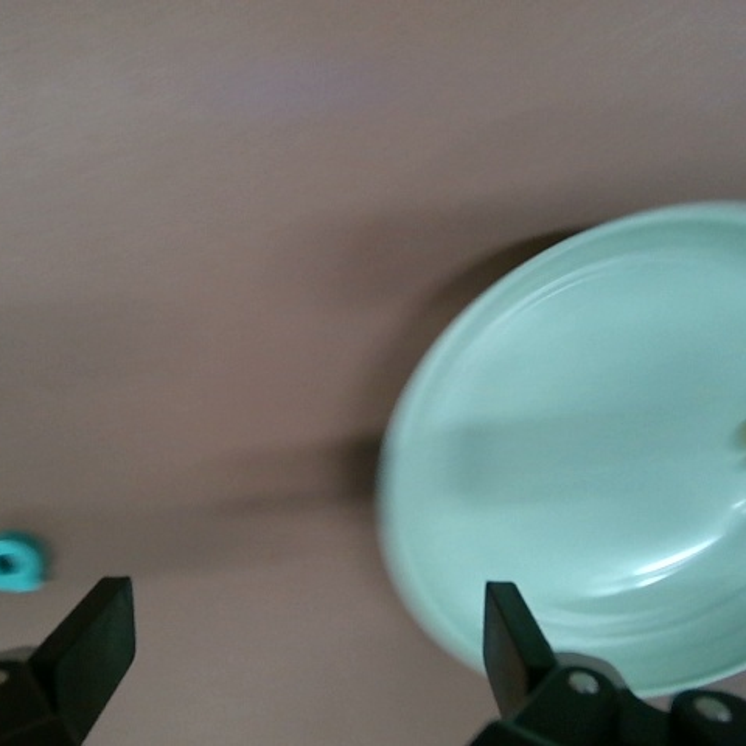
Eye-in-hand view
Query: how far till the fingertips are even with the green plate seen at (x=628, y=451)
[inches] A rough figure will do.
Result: Roughly 3 inches.
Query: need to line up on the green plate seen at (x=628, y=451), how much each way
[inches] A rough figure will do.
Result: 5 inches to the right; 1 inch up.
